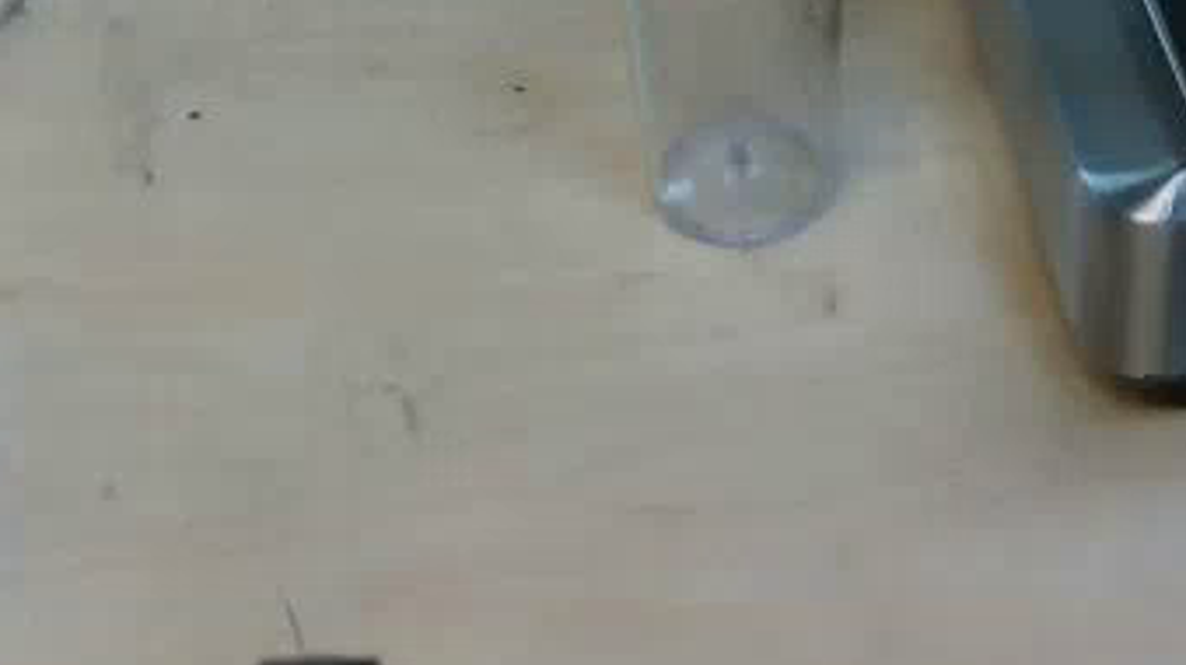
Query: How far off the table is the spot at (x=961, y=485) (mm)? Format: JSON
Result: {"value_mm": 0}
